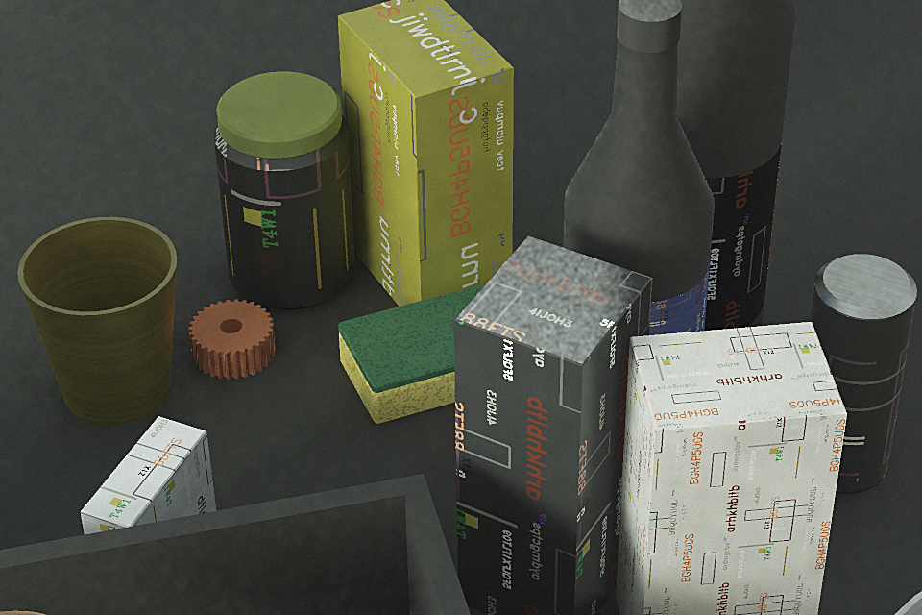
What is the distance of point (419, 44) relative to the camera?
46.79 inches

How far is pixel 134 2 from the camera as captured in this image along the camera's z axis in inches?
61.35

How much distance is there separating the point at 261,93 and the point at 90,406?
211 millimetres

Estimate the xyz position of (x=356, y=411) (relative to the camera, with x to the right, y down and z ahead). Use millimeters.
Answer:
(-61, 61, 1207)

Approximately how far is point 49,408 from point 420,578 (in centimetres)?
32.7

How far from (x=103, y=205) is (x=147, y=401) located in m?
0.213

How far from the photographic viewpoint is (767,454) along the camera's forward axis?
37.23 inches

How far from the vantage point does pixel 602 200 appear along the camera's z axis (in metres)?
1.023

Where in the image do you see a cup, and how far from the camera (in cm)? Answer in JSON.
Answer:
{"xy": [109, 345], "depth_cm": 114.9}

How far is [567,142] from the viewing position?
1412 mm

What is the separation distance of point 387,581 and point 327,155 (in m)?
0.299

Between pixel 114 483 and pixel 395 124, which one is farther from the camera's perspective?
pixel 395 124

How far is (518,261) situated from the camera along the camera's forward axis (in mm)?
998

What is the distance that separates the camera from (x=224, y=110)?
121.6 centimetres

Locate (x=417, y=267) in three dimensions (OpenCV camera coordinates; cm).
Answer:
(-2.6, -2.4, 122.9)

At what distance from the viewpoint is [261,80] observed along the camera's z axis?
1.241 metres

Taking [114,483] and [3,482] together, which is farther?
[3,482]

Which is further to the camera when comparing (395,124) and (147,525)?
(395,124)

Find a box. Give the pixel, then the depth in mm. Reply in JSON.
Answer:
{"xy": [426, 147], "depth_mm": 1173}
